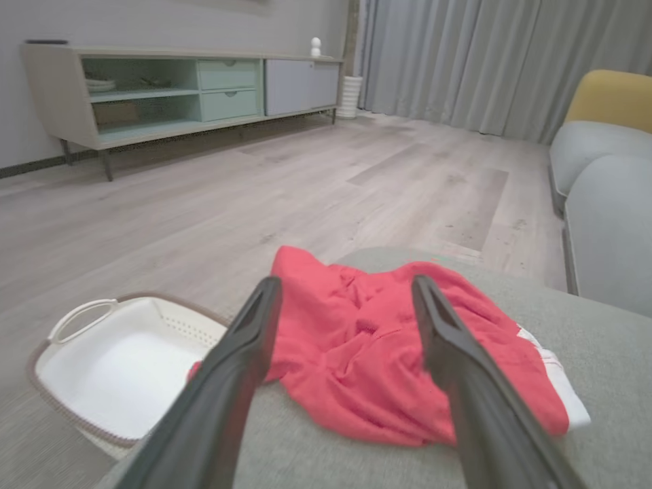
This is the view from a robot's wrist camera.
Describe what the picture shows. A gripper reaches toward a crumpled red garment with a white edge on a grey surface, beside a white basket, in a living room with a low cabinet, grey curtains and a wooden floor.
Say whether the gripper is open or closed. It is open.
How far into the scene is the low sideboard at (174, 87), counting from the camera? 1.77 metres
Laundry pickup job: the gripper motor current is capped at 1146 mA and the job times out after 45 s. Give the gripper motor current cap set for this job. The gripper motor current is capped at 1146 mA.
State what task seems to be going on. The gripper seems to be picking up a piece of clothing, perhaps to put it in the basket.
